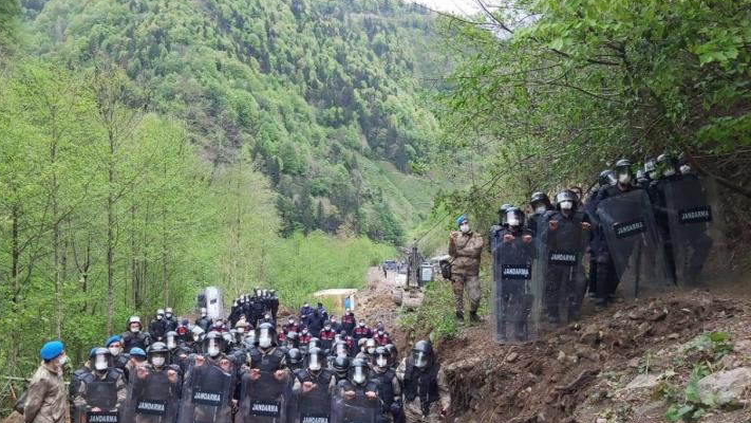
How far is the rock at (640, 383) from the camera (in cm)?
600.8
